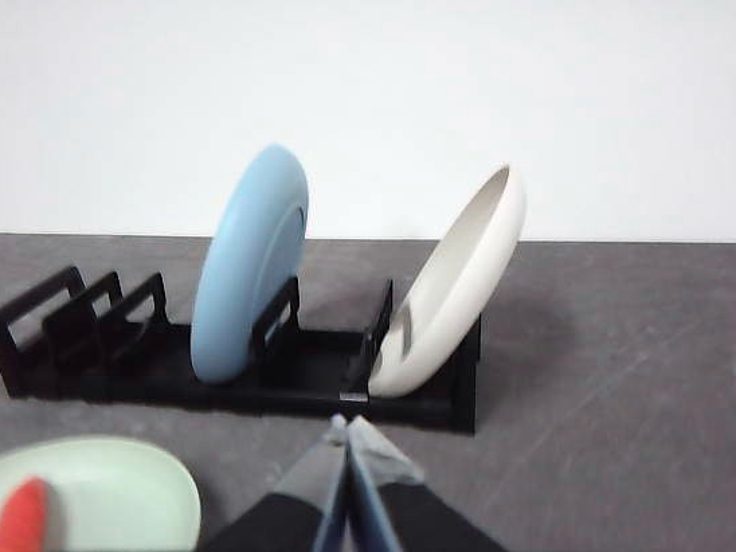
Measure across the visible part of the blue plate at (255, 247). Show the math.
Real size: about 17.8 cm
Opposite edges: (201, 379), (296, 159)
Apparent size = sqrt((296 - 201)^2 + (379 - 159)^2) = 240 px
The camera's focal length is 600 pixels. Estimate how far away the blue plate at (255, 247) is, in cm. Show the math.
Distance from the camera = focal length * real size / apparent size = 600 * 17.8 / 240 = 44.5 cm
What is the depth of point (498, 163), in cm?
74.5
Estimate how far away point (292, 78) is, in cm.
75.2
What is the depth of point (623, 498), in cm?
37.9
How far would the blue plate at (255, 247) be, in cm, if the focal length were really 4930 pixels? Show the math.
Distance from the camera = focal length * real size / apparent size = 4930 * 17.8 / 240 = 365.6 cm
